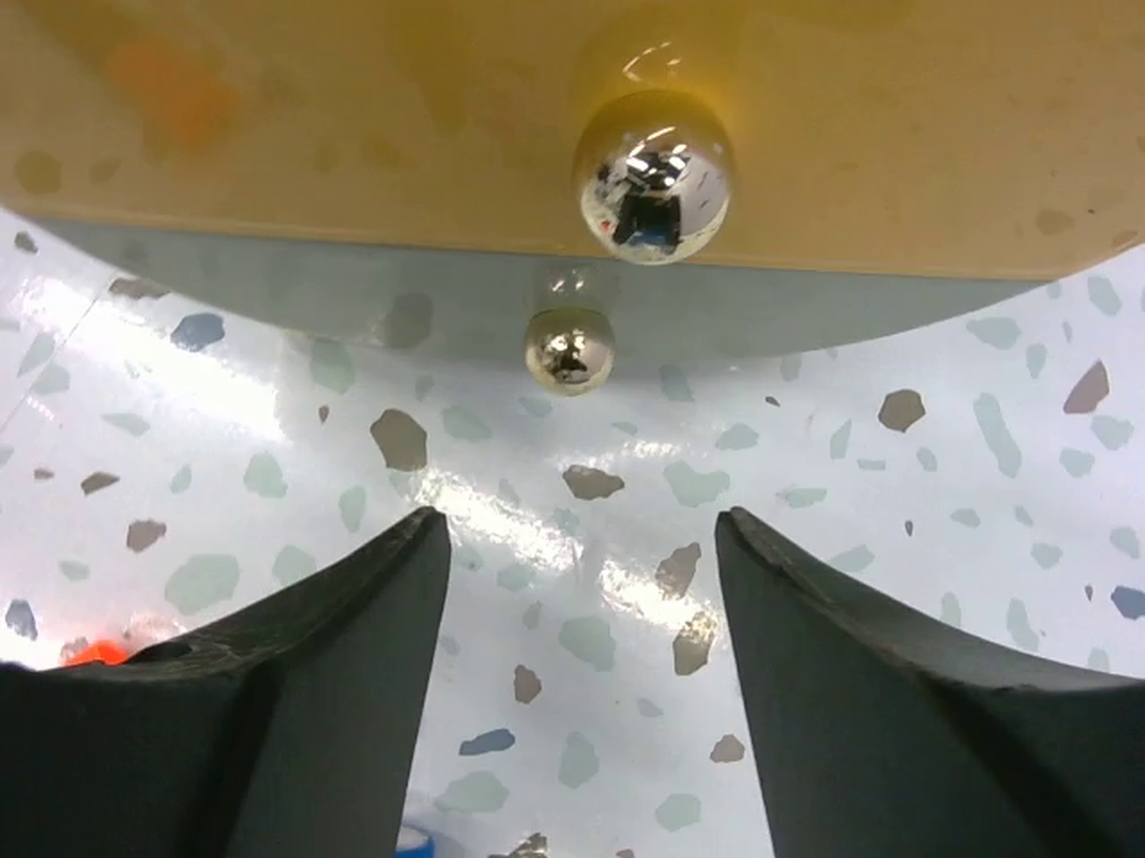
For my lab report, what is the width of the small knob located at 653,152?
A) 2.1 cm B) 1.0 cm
A
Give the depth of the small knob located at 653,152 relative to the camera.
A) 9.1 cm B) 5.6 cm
A
